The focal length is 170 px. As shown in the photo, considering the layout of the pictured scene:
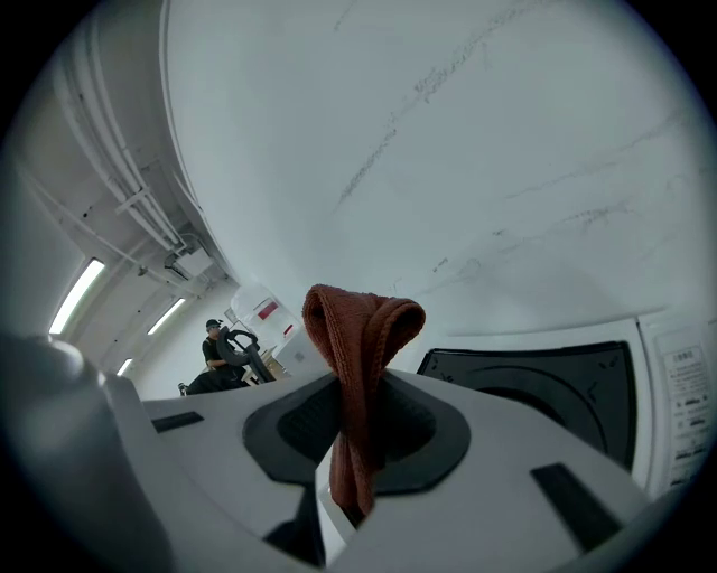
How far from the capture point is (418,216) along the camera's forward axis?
154 mm

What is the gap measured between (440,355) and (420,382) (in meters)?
0.142

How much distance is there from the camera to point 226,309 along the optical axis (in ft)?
12.178

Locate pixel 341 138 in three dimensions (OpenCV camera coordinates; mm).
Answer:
(-20, -150, 137)

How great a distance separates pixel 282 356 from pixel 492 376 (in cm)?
120.2

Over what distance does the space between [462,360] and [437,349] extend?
1.61 inches

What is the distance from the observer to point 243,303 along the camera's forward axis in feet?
3.417

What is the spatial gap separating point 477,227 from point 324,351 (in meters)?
0.156

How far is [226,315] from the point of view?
366.9 centimetres

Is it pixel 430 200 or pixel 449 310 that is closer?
pixel 430 200

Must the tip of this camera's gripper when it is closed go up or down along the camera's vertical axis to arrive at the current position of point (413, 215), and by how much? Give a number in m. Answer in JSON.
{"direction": "up", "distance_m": 0.124}

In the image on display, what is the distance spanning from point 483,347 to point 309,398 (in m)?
0.186

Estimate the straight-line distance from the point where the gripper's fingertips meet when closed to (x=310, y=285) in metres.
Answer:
0.404

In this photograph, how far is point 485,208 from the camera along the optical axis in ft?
0.364

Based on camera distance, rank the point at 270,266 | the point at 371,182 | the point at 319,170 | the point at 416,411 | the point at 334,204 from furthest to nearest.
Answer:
the point at 270,266 → the point at 334,204 → the point at 319,170 → the point at 371,182 → the point at 416,411

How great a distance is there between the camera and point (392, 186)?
0.148 meters

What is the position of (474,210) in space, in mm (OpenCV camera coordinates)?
(95, -63, 118)

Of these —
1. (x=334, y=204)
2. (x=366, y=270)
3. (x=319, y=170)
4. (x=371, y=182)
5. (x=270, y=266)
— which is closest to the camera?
(x=371, y=182)

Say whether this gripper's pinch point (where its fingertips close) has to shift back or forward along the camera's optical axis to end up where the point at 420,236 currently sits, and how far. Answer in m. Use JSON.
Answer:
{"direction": "forward", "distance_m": 0.062}

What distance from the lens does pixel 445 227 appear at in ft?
0.475

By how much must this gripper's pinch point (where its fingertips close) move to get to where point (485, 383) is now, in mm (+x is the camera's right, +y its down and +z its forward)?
(126, 39, 20)

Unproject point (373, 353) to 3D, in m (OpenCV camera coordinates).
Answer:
(0.007, 0.036, 0.089)

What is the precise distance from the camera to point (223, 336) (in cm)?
54.4

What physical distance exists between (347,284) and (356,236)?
13.1 cm

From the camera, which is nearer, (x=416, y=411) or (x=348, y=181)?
(x=416, y=411)

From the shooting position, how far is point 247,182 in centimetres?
30.3

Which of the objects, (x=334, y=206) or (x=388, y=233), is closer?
(x=388, y=233)
